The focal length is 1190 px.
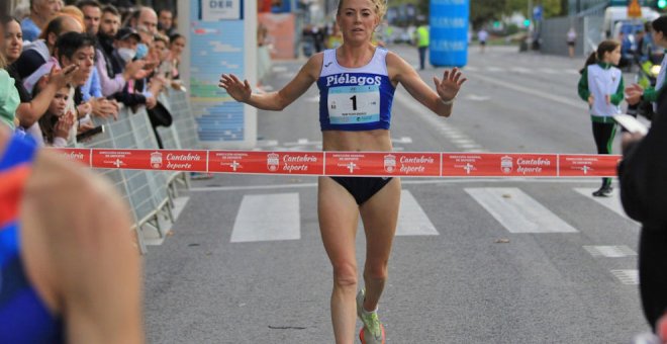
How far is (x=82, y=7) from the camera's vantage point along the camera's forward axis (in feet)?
40.1

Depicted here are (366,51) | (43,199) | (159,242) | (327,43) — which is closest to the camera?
(43,199)

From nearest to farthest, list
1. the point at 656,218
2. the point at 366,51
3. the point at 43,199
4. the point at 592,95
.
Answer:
the point at 43,199
the point at 656,218
the point at 366,51
the point at 592,95

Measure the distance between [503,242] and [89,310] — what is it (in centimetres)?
804

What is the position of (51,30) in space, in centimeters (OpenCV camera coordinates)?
(-229, -114, 962)

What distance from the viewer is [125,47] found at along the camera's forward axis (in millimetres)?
12617

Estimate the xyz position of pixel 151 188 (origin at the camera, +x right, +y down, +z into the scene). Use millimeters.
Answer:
(-1637, 150, 10664)

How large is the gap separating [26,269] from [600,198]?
1103cm

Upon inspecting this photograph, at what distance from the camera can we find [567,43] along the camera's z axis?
70.9 meters

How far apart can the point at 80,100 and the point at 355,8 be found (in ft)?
15.6

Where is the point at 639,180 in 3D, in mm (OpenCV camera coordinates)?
(686, 19, 2668)

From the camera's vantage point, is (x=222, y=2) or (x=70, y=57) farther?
(x=222, y=2)

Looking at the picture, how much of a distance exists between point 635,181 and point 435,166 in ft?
18.9

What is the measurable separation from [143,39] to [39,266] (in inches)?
496

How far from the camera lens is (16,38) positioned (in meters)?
8.14

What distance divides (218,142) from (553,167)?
9.39 meters

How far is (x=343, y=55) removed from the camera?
5.85m

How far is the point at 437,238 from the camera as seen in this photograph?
9820 mm

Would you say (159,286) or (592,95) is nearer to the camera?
(159,286)

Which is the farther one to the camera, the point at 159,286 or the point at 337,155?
the point at 159,286

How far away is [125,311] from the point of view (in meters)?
1.74

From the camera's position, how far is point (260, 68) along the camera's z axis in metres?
39.2

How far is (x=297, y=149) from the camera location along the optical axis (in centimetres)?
1769
